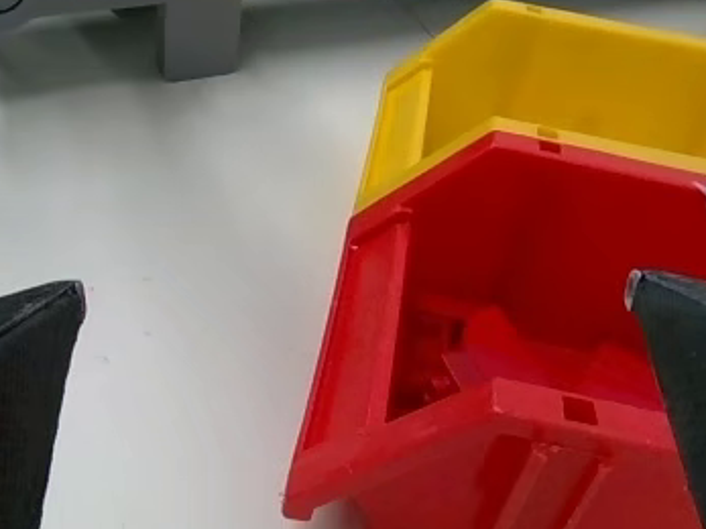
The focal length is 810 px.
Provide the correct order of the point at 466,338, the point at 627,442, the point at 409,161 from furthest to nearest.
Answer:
the point at 409,161, the point at 466,338, the point at 627,442

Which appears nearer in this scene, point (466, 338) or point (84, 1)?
point (466, 338)

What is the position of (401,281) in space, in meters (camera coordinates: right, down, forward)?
(0.015, 0.005, 0.247)

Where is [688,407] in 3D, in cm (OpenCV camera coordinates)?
(3.7, 1.6, 9.3)

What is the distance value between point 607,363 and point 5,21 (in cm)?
29.3

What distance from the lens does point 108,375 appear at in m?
0.26

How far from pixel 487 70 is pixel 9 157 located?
0.22m

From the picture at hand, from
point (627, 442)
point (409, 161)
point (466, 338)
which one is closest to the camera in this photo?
point (627, 442)

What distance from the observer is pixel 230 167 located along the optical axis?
0.36 metres

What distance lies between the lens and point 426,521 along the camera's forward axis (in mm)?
211

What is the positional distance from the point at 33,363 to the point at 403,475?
0.420 feet

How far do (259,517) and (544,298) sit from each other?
0.405 feet

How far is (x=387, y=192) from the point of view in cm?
28.5

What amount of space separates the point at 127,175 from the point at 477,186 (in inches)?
6.49

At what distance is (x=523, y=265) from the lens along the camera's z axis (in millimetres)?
280

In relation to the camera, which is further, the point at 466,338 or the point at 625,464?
the point at 466,338

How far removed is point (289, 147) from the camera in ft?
1.26

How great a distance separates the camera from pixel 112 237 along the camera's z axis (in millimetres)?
317

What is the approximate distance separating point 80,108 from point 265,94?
96mm

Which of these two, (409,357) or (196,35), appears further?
(196,35)

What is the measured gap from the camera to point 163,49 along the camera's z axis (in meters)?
0.41

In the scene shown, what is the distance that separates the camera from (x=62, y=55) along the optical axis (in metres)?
0.42

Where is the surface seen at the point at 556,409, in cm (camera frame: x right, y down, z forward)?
(4.2, 3.0, 17.4)
